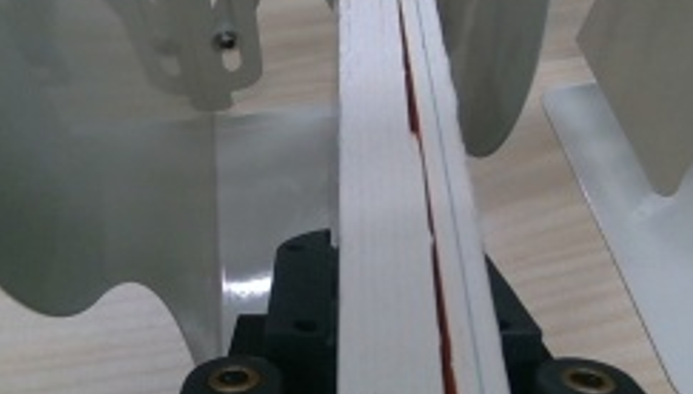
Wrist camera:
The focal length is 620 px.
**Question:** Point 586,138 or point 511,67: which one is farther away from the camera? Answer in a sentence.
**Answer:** Of point 586,138 and point 511,67, the camera is farther from point 586,138.

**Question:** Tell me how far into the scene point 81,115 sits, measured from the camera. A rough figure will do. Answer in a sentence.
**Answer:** Seen from the camera, point 81,115 lies at a depth of 104 millimeters.

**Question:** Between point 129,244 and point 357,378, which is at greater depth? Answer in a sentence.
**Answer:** Of point 129,244 and point 357,378, the camera is farther from point 129,244.

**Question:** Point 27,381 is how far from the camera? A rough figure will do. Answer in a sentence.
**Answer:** From the lens, point 27,381 is about 197 millimeters away.

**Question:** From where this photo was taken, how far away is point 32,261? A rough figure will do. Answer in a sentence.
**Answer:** As far as I can tell, point 32,261 is 81 millimeters from the camera.

